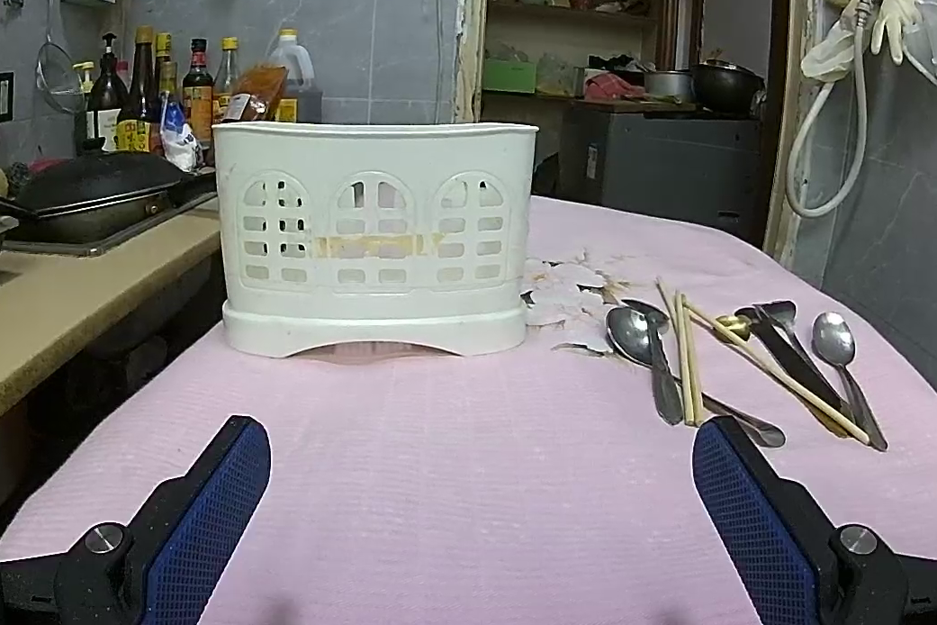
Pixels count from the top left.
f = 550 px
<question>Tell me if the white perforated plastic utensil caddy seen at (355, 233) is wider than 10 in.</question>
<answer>No.</answer>
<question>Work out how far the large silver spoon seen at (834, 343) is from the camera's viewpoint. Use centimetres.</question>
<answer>30.8 cm.</answer>
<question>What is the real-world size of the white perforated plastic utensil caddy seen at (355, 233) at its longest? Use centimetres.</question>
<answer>17.5 cm.</answer>
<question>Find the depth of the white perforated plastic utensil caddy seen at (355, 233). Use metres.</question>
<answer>0.286 m.</answer>
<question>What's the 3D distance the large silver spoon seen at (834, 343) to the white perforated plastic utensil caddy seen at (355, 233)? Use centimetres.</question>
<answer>30.9 cm.</answer>
